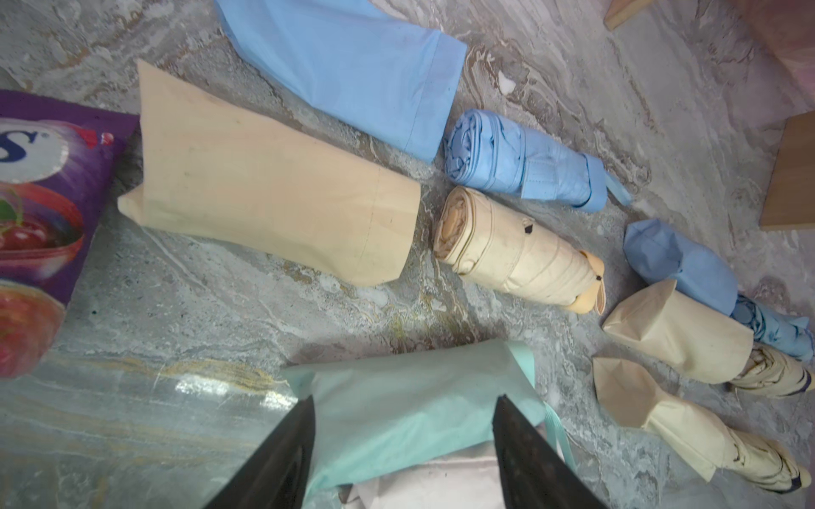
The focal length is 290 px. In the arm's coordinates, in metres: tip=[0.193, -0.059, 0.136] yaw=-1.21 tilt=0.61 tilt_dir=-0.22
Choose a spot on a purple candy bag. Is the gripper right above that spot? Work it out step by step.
Purple candy bag: at (72, 160)
Where the gripper would land: (343, 327)
Error right in the picture ≈ -0.138 m
Error up in the picture ≈ 0.095 m
Picture right, in the arm's axes = (cos(yaw), sin(yaw)) = (cos(-1.21), sin(-1.21)) = (0.353, -0.936)
Picture up, in the arm's axes = (-sin(yaw), cos(yaw)) = (0.936, 0.353)
Move = error right × picture right + error up × picture up = -0.138 × (0.353, -0.936) + 0.095 × (0.936, 0.353) = (0.040, 0.163) m
Target = tip + move = (0.193, -0.059) + (0.040, 0.163) = (0.233, 0.104) m
Length of the move = √(0.040² + 0.163²) = 0.168 m
Lined up (within 0.02 m)? 0.168 ≥ 0.02, so no
